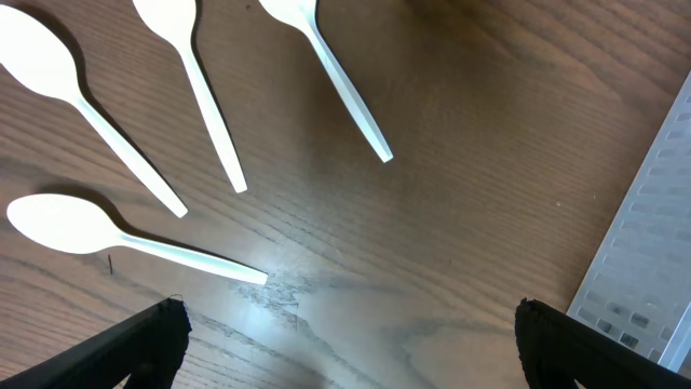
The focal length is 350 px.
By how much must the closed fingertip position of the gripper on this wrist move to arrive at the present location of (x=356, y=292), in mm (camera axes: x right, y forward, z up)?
(8, 156, -36)

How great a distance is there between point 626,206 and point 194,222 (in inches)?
12.04

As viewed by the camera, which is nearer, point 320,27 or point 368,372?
point 320,27

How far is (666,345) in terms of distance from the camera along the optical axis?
195 mm

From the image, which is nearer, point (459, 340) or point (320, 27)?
point (320, 27)

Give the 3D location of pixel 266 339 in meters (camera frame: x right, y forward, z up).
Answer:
(-0.059, 0.252, -0.104)

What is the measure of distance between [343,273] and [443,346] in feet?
0.302

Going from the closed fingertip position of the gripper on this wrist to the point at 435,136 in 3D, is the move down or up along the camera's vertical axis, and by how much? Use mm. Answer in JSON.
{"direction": "up", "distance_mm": 74}

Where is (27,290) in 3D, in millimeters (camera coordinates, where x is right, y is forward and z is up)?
(-224, 243, -66)

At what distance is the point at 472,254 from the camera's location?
25.1cm

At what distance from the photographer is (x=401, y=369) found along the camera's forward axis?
25.8cm

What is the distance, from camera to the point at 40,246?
241mm

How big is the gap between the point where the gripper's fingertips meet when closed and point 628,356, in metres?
0.061

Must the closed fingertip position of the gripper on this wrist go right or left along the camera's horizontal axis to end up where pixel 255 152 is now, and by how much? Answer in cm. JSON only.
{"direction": "left", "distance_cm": 6.2}

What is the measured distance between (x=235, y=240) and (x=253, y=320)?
0.059m

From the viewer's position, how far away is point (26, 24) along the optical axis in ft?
0.727

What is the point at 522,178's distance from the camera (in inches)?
9.75

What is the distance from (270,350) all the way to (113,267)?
125 mm

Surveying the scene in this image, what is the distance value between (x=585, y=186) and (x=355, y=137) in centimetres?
16.9

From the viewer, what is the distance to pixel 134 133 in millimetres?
236

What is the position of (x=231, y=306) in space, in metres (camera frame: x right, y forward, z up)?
(-0.083, 0.249, -0.079)

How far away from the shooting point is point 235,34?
23.3 centimetres

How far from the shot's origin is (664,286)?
20.8 cm

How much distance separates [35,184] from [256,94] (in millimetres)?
164
